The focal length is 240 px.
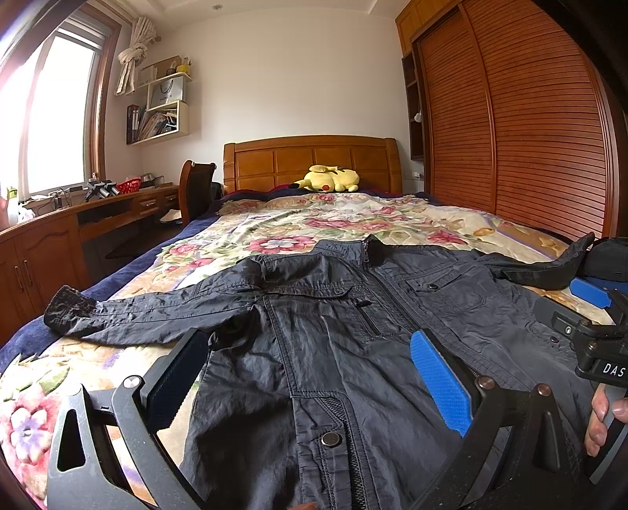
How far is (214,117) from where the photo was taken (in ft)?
5.478

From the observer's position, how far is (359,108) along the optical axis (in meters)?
1.713

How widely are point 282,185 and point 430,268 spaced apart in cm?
138.1

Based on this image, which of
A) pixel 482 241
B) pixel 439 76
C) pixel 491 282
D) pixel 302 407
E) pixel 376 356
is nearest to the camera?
pixel 302 407

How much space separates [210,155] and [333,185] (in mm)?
1072

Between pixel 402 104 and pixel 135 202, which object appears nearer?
pixel 135 202

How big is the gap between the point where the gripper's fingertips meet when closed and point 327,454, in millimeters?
102

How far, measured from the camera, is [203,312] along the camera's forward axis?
1.070ft

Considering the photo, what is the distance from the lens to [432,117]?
1.337 m

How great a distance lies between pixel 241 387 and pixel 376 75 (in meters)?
2.358

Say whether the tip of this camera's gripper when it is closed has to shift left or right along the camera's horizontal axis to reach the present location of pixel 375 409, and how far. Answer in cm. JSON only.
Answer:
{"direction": "right", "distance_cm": 5.7}

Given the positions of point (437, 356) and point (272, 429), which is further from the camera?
point (272, 429)

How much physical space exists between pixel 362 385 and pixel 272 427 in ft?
0.294

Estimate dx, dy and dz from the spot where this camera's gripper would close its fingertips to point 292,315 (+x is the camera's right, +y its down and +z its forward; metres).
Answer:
(-0.019, 0.031, 0.187)

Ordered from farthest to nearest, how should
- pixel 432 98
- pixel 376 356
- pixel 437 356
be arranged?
pixel 432 98 > pixel 376 356 > pixel 437 356

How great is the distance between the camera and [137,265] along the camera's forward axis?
57.7cm

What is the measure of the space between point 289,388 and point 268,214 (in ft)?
3.701

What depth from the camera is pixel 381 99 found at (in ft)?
5.504

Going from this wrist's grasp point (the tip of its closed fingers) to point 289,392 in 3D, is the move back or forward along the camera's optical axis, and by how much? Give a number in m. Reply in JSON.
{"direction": "forward", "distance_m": 0.073}

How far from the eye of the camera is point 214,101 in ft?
5.293

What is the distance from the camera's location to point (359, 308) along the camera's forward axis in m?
0.347

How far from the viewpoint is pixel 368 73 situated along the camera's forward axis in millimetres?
1588

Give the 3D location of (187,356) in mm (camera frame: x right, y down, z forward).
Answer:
(-49, 37, 87)

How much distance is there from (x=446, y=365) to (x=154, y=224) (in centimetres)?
177.2

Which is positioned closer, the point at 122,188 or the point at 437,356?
the point at 437,356

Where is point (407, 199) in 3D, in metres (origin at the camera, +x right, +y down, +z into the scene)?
(0.708, -0.463, 1.577)

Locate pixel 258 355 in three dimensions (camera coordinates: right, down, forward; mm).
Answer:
(-54, 101, 258)
